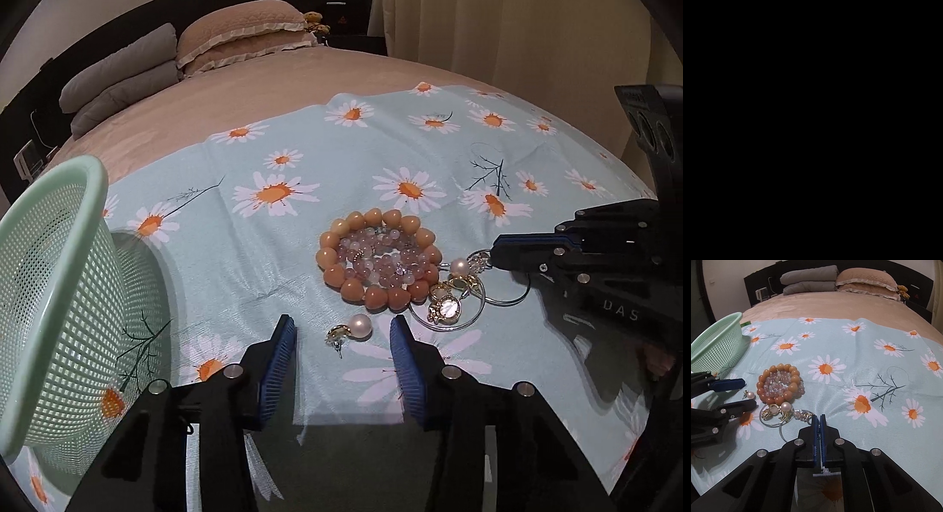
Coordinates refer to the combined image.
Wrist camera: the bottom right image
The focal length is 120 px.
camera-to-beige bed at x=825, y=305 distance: 42.6 centimeters
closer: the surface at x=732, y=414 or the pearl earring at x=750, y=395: the surface at x=732, y=414
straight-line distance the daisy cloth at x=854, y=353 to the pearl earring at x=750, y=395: 17.2 centimeters
